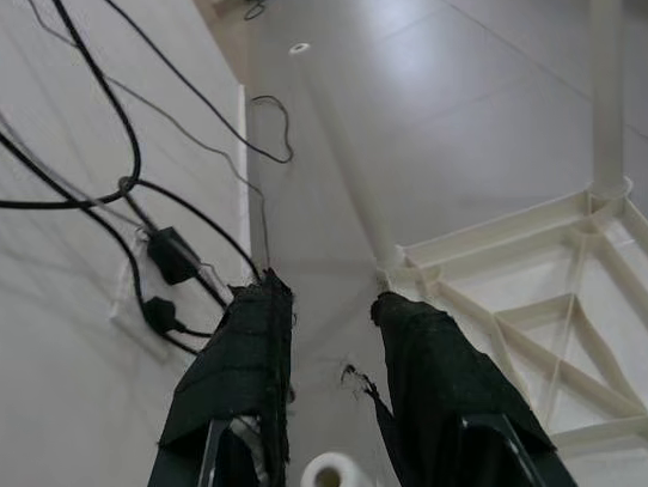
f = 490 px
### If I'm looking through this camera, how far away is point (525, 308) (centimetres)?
65.8 centimetres, roughly.

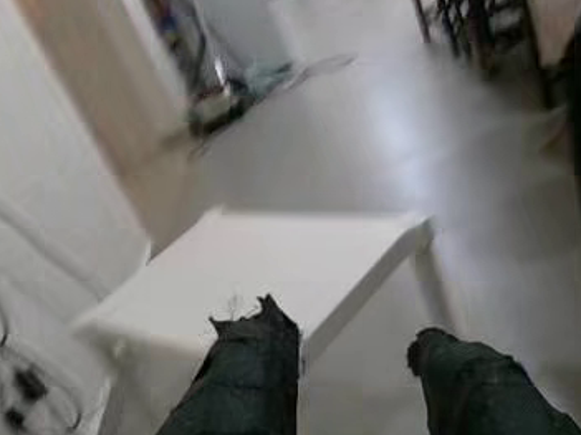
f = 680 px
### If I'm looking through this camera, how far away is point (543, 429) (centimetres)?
6.9 centimetres, roughly.

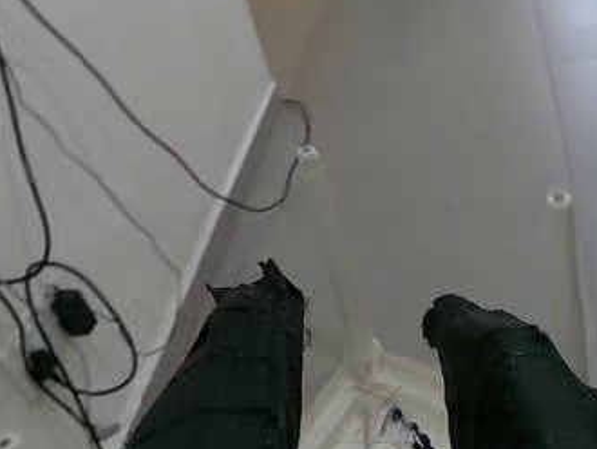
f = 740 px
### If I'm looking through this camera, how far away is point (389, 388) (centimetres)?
106.6 centimetres, roughly.

